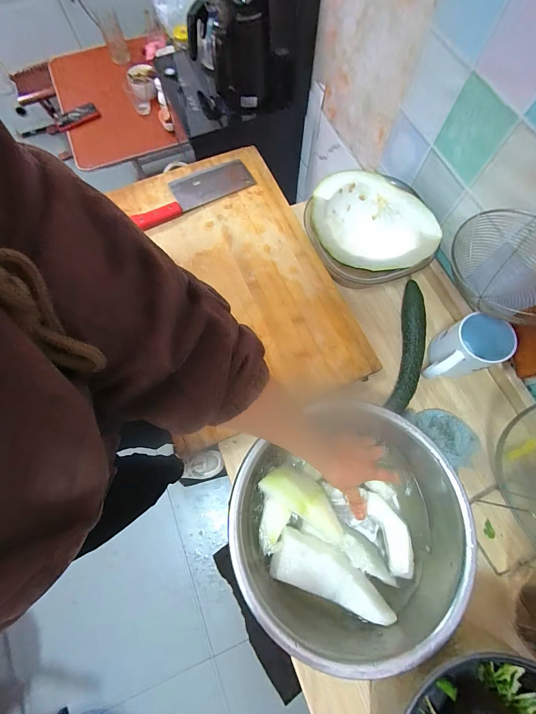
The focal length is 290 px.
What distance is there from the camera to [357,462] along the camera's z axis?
0.383m

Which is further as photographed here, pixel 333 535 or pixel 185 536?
pixel 185 536

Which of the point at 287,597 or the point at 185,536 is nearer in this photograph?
the point at 287,597

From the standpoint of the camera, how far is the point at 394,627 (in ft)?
1.123

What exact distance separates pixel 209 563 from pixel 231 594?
0.124m

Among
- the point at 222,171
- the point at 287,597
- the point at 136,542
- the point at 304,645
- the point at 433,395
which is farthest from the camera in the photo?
the point at 136,542

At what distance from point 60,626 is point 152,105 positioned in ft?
6.018

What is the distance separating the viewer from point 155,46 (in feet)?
3.795

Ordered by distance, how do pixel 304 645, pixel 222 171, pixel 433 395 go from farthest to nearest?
1. pixel 222 171
2. pixel 433 395
3. pixel 304 645

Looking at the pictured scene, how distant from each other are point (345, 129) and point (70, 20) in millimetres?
1654

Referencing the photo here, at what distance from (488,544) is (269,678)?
0.968 m

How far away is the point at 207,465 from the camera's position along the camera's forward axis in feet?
3.567

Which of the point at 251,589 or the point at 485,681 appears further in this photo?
the point at 485,681

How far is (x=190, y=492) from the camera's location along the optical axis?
111.8 centimetres

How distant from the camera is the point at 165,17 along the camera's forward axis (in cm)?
105.2

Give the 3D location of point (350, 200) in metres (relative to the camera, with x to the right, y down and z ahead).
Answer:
(0.150, -0.285, 0.523)

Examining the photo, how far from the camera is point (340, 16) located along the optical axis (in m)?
0.560

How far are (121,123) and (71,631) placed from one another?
1.858m

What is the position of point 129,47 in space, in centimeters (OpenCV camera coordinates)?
(-58.3, -130.0, 121.1)

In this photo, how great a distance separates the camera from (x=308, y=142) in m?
0.804

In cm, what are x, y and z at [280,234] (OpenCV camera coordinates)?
(2.3, -24.0, 56.2)

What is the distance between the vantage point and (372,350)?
50.5 centimetres

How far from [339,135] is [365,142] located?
0.092 metres
